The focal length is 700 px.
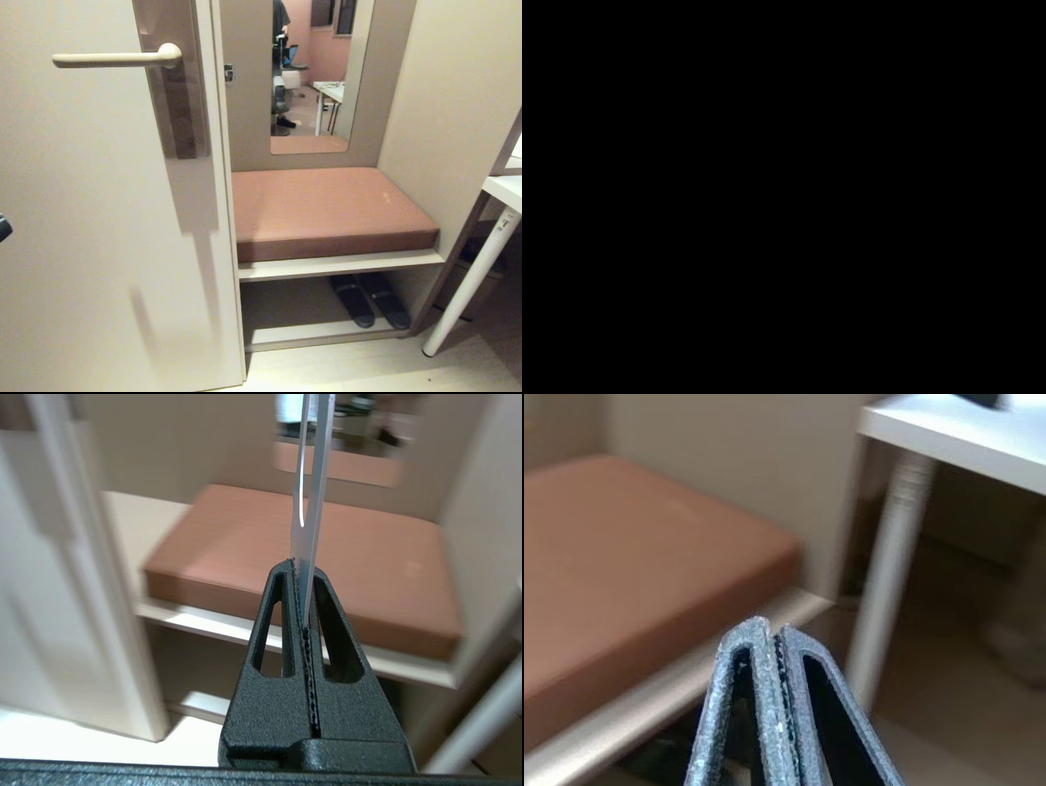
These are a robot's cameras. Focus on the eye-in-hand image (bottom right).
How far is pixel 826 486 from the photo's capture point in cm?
104.3

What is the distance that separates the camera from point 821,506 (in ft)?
3.478

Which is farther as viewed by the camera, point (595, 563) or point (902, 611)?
point (902, 611)

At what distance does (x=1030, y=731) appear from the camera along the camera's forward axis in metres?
1.545

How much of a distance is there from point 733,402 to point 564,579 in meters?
0.392

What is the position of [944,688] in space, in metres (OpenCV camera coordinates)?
(0.359, 0.229, 1.633)

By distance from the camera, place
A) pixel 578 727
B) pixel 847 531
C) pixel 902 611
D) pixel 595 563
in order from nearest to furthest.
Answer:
pixel 578 727, pixel 595 563, pixel 847 531, pixel 902 611

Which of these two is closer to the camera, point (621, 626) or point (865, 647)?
point (621, 626)

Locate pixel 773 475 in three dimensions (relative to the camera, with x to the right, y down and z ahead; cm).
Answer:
(-2.2, -17.1, 108.7)

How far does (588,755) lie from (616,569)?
0.880 feet

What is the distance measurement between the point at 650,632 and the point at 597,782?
1.496 ft

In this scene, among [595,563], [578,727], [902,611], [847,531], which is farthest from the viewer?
[902,611]

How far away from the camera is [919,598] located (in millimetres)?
1936

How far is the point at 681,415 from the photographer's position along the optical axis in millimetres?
1147

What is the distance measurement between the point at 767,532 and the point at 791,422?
6.36 inches

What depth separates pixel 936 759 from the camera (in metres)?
1.435

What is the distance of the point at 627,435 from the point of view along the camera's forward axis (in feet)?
4.035

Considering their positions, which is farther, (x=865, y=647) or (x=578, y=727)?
(x=865, y=647)

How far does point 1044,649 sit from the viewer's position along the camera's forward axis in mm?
1652

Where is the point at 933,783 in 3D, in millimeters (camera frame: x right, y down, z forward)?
(290, 383, 1382)

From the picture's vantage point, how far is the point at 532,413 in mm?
1119

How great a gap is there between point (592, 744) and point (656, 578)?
0.808 feet

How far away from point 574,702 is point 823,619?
47.6 cm
